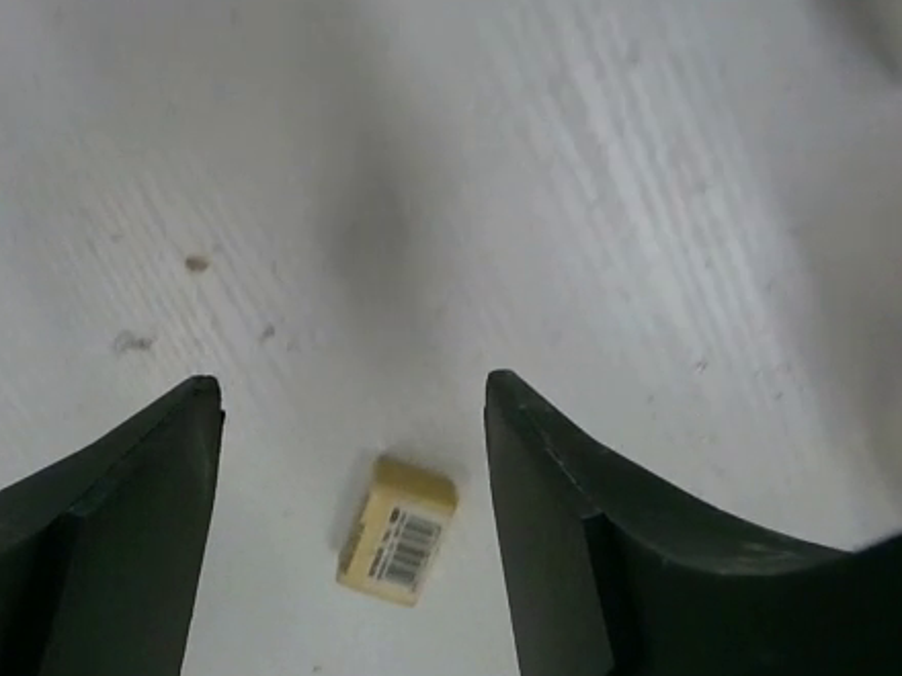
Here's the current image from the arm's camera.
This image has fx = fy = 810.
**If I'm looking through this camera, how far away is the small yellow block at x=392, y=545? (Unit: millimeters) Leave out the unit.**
204

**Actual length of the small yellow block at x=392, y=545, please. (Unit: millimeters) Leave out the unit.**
34

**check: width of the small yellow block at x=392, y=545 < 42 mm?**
Yes

